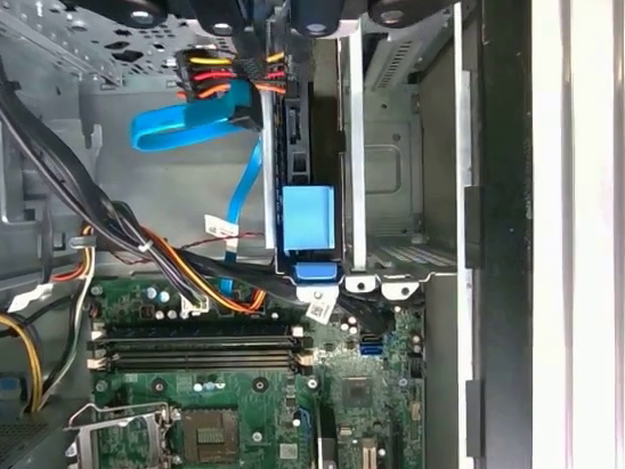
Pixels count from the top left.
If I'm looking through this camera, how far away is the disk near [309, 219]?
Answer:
About 186 mm.
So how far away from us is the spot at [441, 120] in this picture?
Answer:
About 271 mm.
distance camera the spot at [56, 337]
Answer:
About 339 mm.
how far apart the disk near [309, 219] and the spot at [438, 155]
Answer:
About 136 mm.
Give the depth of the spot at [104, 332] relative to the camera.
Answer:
About 314 mm.
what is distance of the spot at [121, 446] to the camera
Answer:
About 334 mm.
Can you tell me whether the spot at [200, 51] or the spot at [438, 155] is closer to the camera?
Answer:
The spot at [200, 51].
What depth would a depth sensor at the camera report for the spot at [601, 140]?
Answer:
About 343 mm.
